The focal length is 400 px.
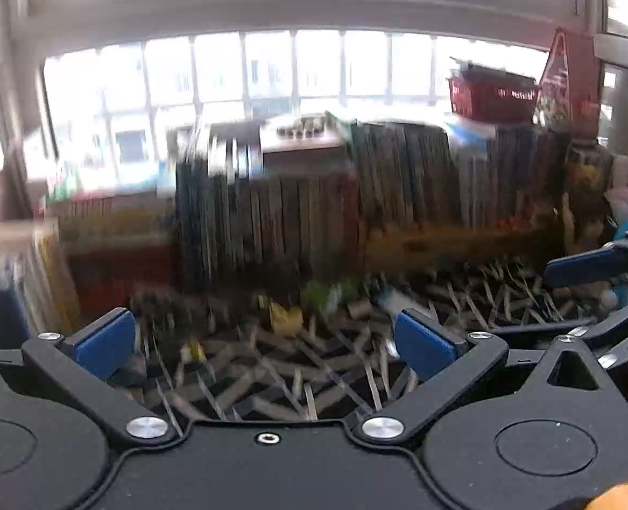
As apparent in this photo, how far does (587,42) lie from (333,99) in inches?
26.20

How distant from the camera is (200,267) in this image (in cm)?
76.7

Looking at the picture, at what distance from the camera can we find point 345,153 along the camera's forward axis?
75.5cm

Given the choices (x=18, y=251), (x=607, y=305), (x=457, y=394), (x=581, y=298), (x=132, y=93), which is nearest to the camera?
(x=457, y=394)

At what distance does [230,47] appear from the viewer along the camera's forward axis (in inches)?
32.78

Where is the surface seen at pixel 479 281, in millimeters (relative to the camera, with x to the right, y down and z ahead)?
(361, 63, 829)

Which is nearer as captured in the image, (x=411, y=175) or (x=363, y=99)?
(x=411, y=175)

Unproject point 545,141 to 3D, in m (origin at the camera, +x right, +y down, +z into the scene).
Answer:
(0.537, -0.240, 0.786)

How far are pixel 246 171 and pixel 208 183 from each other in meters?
0.075

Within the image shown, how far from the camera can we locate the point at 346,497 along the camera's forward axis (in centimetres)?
5.0

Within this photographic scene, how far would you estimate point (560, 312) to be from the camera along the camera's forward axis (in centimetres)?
72.6

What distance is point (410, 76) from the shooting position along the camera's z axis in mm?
927

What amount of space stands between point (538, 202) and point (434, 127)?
32.6 centimetres

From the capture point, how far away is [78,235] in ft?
2.194

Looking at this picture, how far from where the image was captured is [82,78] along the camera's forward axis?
784mm

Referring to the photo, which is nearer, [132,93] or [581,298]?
[581,298]

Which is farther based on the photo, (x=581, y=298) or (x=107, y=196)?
(x=581, y=298)

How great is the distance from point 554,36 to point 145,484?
1.151 metres

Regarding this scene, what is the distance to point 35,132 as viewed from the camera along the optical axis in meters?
0.754

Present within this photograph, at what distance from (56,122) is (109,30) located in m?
0.276

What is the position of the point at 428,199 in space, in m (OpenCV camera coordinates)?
(0.251, -0.117, 0.857)

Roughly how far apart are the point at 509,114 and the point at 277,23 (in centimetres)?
54.3

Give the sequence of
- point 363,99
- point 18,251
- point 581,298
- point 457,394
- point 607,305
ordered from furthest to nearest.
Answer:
point 363,99 → point 581,298 → point 607,305 → point 18,251 → point 457,394
